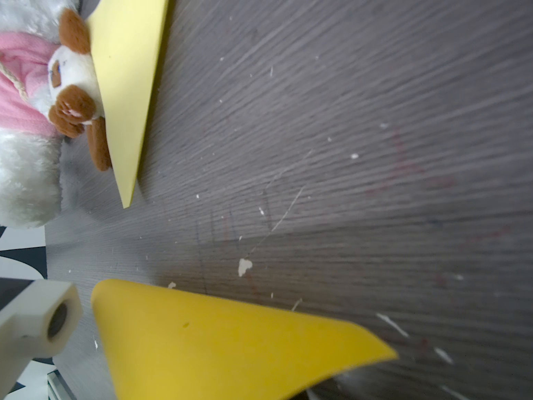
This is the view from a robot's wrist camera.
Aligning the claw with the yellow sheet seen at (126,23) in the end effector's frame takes 105 millimeters to the left and 123 millimeters up.
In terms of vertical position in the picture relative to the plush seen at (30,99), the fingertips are further down.
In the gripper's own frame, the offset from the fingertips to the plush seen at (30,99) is 285 millimeters to the left, 75 millimeters up and 224 millimeters forward.
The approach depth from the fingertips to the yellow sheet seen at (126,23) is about 131 millimeters.
